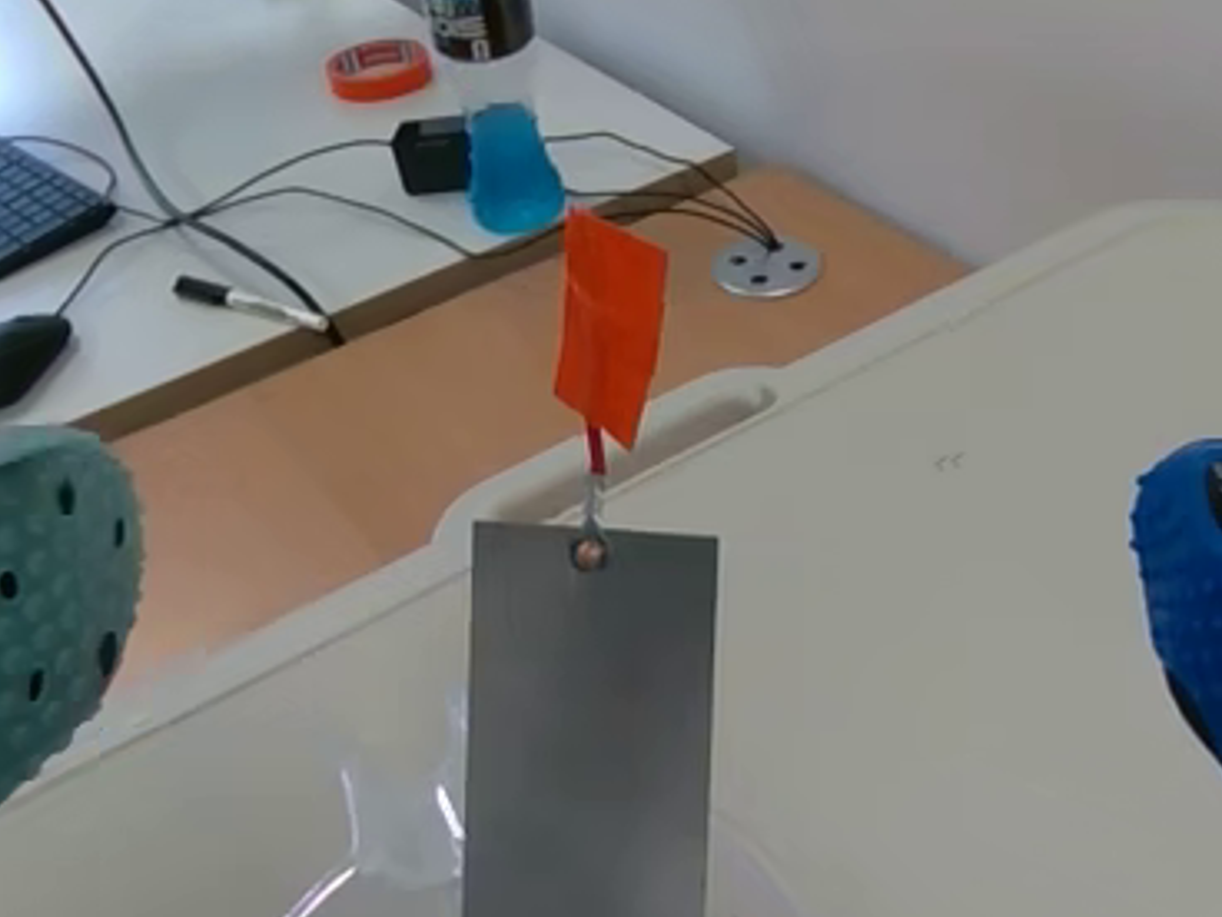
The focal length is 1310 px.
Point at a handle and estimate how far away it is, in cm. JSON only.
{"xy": [606, 323], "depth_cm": 19.6}
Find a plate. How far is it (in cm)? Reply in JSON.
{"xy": [589, 895], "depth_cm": 21.4}
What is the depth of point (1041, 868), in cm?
29.9
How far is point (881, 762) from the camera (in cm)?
32.5
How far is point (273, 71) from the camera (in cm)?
121.3
